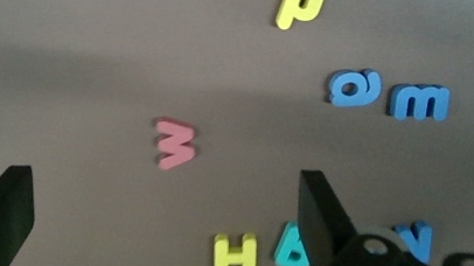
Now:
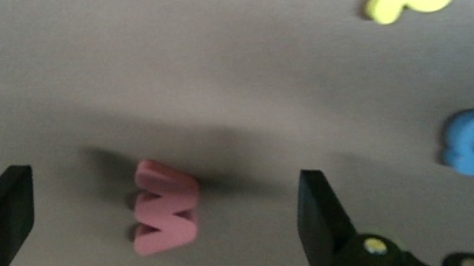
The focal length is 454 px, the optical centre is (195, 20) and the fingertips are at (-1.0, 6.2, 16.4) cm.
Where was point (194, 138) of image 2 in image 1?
[186, 97]
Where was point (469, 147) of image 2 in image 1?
[339, 91]
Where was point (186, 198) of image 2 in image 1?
[186, 135]
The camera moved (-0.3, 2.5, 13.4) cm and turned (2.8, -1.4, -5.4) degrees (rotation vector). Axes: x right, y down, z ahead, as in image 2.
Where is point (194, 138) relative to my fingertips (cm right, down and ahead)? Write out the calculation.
In image 1: (186, 97)
Lens distortion: small, but the shift is too small to rely on once the turn is undone
Depth ≈ 17.3 cm
Right of the camera = (x - centre x) · depth / focal length = (194 - 195) · 17.3 / 454 = 0.0 cm
Down from the camera = (y - centre y) · depth / focal length = (138 - 20) · 17.3 / 454 = 4.5 cm
Offset = (right, down, depth) - fingertips = (0.0, 4.5, 17.3) - (-1.0, 6.2, 16.4) = (1.0, -1.7, 0.9) cm
Between the fingers? maybe
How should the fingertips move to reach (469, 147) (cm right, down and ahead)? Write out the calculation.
In image 1: (339, 91)
Lens distortion: small
Corrected for the turn = (339, 91) rotated by (-2.8, 1.4, 5.4) degrees = (344, 129)
Parallax in x = 344 - 469 = -125 px
Pixels from centre = 344 - 195 = 149 px
Depth = (focal length · move right - pixels from centre · move ahead) / parallax = (454 · (-0.3) - 149 · 13.4) / (-125) = (-136.2 - 1996.6) / (-125) = -2132.8 / (-125) = 17.1 cm
Right of the camera ≈ 10.5 cm
Down from the camera ≈ 4.9 cm
Offset = (right, down, depth) - fingertips = (10.5, 4.9, 17.1) - (-1.0, 6.2, 16.4) = (11.5, -1.3, 0.7) cm
Between the fingers? no
